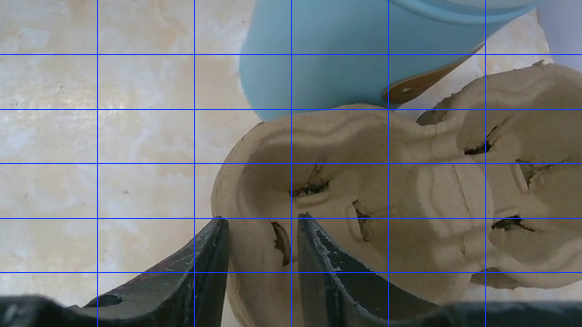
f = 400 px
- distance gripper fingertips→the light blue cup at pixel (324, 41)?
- ~8.0 centimeters.
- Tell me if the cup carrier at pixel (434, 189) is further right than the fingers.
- Yes.
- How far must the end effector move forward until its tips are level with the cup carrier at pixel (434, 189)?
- ~3.0 centimeters.
